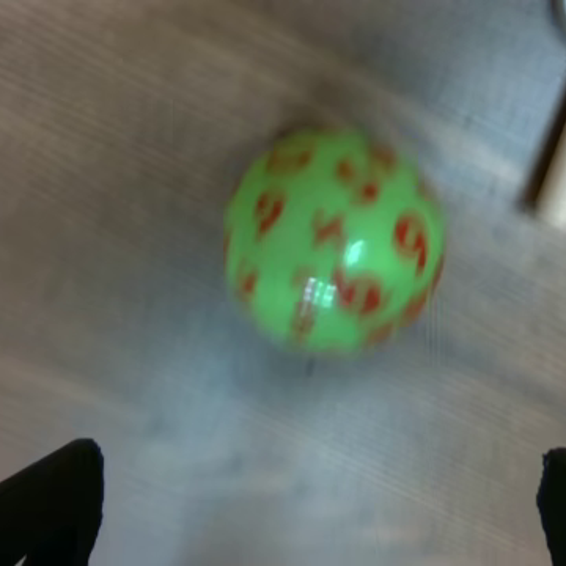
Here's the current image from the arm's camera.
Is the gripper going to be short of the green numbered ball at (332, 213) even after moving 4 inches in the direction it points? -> no
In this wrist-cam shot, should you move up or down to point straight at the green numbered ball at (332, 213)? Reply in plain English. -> I'd say up.
